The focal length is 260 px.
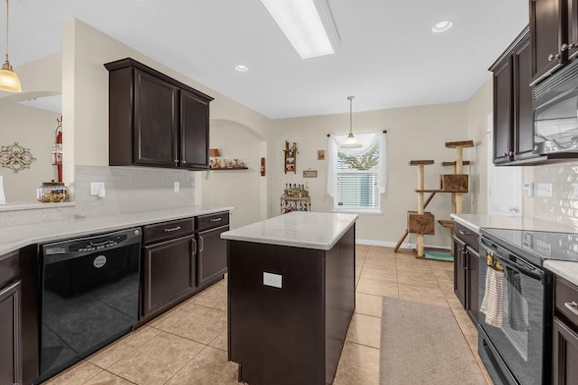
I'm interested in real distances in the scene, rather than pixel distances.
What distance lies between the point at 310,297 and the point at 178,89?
260 centimetres

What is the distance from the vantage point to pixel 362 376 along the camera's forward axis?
1.73m

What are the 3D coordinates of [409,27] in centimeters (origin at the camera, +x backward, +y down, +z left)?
(-255, -155, -112)

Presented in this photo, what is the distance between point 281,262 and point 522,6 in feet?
9.37

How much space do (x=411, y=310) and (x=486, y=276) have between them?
1.08 meters

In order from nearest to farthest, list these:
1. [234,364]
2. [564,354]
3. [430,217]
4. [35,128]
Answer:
[564,354]
[234,364]
[430,217]
[35,128]

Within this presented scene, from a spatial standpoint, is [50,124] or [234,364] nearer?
[234,364]

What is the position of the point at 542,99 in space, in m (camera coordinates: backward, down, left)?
(-1.66, -0.56, -1.52)

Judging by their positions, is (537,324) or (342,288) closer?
(537,324)

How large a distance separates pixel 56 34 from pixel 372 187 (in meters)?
5.10

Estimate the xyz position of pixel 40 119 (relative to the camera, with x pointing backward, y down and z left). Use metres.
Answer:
(-5.21, -1.49, 5.08)

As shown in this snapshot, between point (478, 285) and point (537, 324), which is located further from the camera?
point (478, 285)

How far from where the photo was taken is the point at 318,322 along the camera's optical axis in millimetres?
1435

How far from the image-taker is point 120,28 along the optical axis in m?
2.46

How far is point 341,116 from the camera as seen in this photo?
18.0 ft

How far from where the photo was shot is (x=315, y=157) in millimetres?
5688

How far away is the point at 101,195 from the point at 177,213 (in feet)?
2.30

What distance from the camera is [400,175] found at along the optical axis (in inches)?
201

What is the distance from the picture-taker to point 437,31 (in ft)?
8.64

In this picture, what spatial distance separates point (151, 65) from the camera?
3048 millimetres

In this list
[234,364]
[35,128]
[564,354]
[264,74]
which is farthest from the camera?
[35,128]

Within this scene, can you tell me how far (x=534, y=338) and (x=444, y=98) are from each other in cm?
433

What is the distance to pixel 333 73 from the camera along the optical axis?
356 centimetres
